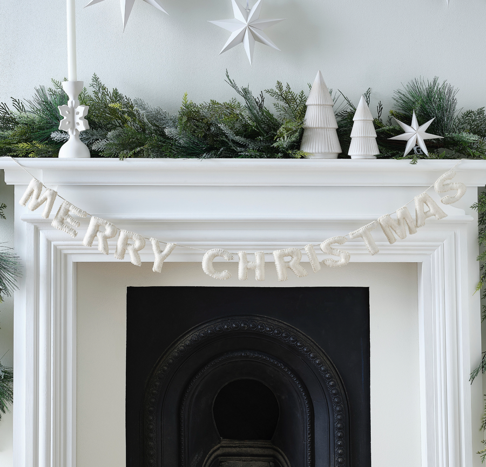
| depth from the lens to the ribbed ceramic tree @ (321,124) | 5.7 feet |
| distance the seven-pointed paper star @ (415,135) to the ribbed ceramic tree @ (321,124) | 0.8 feet |
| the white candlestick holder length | 0.7 feet |
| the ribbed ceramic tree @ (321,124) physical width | 0.3 feet |
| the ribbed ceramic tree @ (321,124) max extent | 0.8 feet |
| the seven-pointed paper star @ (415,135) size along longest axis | 0.5 feet |
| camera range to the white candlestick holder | 5.6 feet |
